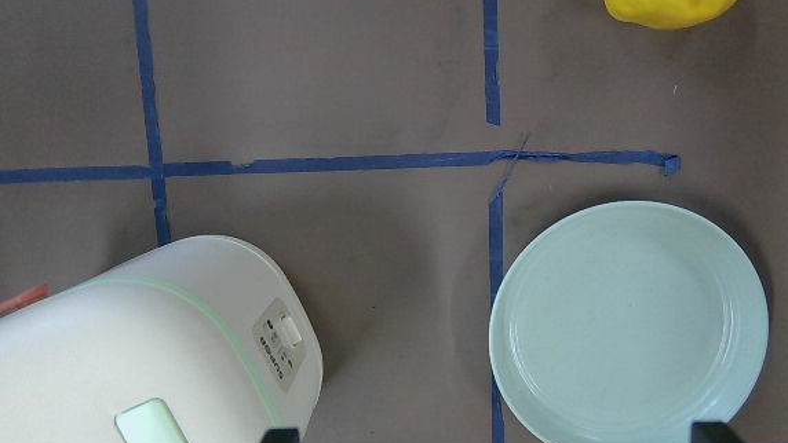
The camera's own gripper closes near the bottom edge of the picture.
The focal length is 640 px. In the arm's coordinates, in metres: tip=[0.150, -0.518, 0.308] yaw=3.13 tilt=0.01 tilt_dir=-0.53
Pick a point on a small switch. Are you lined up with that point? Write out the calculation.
Small switch: at (288, 330)
Spot straight below the gripper: (464, 242)
Gap right in the picture ~ -0.111 m
Gap up in the picture ~ -0.041 m
Picture right, in the arm's axes = (cos(yaw), sin(yaw)) = (cos(3.13), sin(3.13)) = (-1.000, 0.012)
Picture up, in the arm's axes = (-sin(yaw), cos(yaw)) = (-0.012, -1.000)
Move = gap right * picture right + gap up * picture up = -0.111 * (-1.000, 0.012) + (-0.041) * (-0.012, -1.000) = (0.111, 0.040) m
New position = tip + move = (0.150, -0.518) + (0.111, 0.040) = (0.261, -0.478) m
Distance to move = sqrt(0.111**2 + 0.040**2) = 0.118 m
Lined up (within 0.02 m)? 0.118 >= 0.02, so no
